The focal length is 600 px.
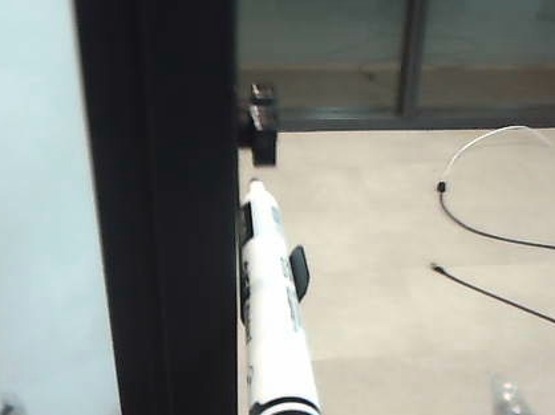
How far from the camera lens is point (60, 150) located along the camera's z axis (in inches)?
6.03

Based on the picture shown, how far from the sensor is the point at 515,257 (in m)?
1.66

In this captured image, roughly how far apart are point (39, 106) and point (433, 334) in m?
1.35

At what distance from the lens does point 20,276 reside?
0.557 feet

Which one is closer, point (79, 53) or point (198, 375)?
point (79, 53)

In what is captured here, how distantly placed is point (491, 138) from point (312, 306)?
1260 mm

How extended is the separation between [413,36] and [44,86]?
6.921ft

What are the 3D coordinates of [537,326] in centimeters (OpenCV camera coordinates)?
(61.5, 28.3, 141.8)

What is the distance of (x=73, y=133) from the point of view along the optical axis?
0.496 ft

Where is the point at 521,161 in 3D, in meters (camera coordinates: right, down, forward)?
(0.900, -0.171, 2.182)

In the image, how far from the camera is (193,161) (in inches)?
5.68

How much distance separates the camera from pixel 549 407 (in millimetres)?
1212

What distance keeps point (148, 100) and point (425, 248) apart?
162.0 centimetres

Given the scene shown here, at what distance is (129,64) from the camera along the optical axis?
0.14m

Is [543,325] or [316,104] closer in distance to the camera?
[543,325]

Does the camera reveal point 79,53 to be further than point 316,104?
No

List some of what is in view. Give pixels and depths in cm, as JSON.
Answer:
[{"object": "pen", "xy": [275, 344], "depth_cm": 15.0}]

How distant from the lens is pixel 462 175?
2064 mm
